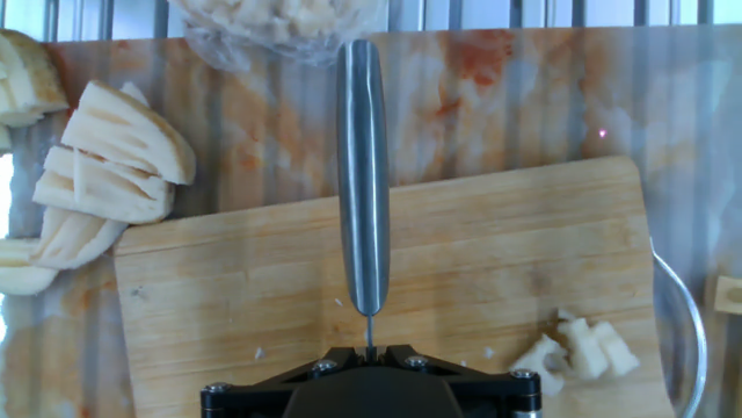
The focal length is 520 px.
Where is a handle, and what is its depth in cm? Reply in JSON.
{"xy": [362, 123], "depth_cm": 16.0}
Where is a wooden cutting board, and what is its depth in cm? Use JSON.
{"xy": [522, 243], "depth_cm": 32.7}
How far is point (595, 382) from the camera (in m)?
0.322
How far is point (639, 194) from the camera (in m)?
0.324
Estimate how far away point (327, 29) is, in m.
0.342
